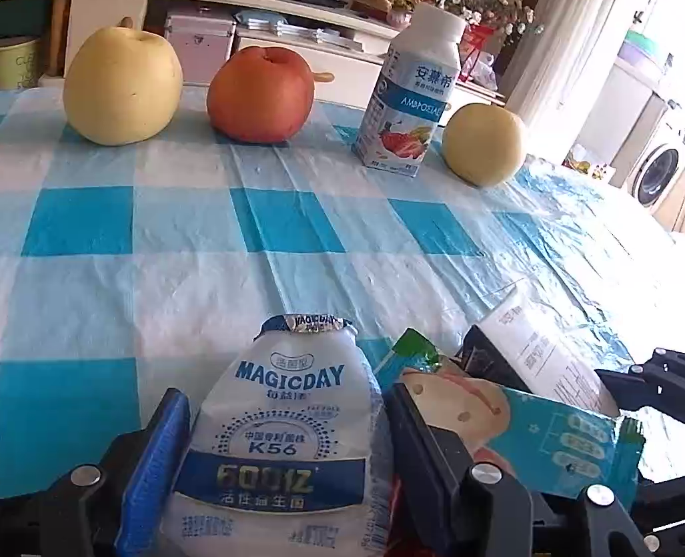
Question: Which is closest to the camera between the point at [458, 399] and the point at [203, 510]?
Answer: the point at [203, 510]

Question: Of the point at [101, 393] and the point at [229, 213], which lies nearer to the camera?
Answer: the point at [101, 393]

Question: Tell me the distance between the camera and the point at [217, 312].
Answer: 163 mm

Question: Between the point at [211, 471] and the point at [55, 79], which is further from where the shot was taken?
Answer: the point at [55, 79]

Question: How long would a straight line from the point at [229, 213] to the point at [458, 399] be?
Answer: 149 mm

